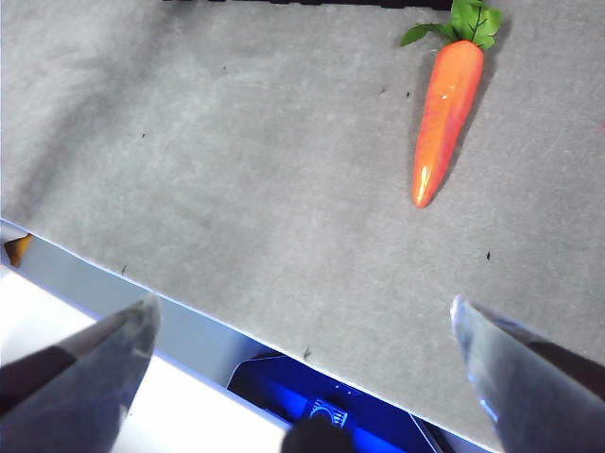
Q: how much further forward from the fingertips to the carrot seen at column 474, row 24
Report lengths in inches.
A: 11.1 inches ahead.
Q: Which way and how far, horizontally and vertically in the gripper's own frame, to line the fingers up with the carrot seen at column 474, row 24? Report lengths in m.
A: Move 0.138 metres right and 0.100 metres up.
